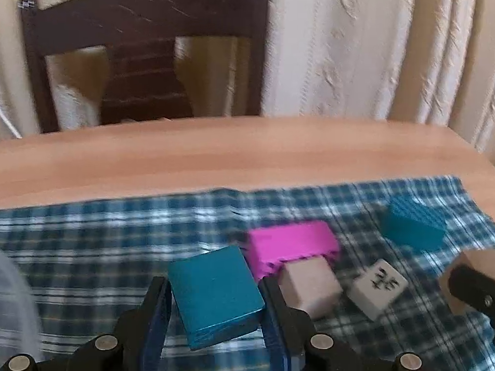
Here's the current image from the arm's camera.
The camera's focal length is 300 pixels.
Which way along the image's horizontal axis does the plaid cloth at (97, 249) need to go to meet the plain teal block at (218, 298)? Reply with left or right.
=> Right.
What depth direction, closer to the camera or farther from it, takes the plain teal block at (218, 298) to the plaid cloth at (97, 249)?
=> Farther.
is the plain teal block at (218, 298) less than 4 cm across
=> Yes.
